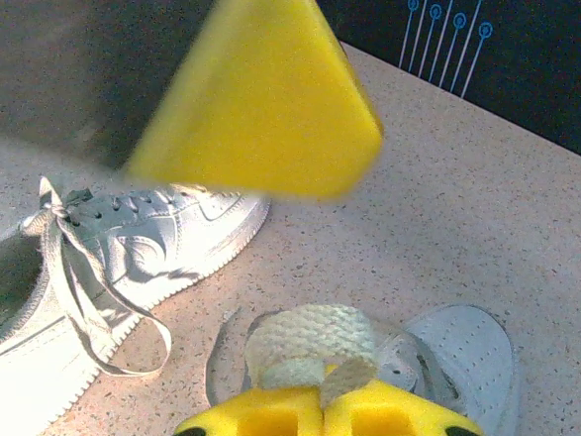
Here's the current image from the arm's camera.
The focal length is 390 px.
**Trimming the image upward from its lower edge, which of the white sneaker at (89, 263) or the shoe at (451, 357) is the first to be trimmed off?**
The shoe.

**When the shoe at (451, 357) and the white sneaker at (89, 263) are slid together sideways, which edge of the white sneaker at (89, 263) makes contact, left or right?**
Right.

